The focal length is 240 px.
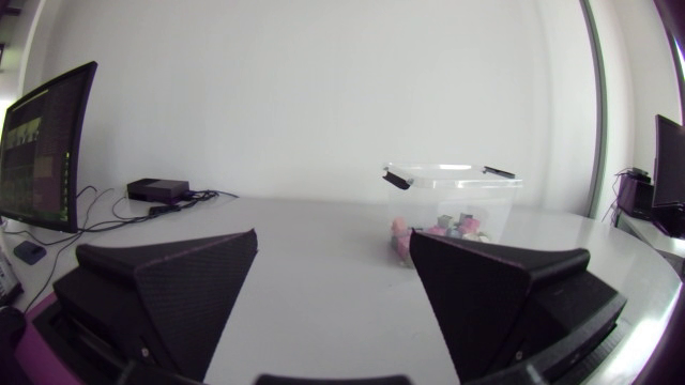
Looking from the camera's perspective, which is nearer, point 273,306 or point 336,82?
point 273,306

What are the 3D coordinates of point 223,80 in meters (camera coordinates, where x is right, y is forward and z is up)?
(-0.381, 0.741, 0.327)

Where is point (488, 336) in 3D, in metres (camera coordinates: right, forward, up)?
(0.043, 0.046, -0.045)

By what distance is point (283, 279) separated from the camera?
37.7 centimetres

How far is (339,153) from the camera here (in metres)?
0.787

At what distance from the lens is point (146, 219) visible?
0.525 m

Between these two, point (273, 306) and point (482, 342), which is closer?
point (482, 342)

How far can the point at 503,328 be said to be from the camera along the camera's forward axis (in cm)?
4.1

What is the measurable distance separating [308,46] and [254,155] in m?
0.410

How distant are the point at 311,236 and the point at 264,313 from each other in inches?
10.46

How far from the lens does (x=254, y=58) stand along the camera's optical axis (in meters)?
0.726

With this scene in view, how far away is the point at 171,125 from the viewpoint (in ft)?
2.537

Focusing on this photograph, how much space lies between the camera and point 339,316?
296 millimetres

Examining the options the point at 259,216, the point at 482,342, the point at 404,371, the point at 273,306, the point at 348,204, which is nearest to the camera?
the point at 482,342

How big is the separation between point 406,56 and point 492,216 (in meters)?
0.577

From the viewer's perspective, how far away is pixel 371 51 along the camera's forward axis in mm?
718

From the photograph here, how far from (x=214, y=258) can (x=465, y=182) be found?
15.52 inches

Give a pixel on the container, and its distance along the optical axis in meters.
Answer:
(452, 200), 0.375 meters
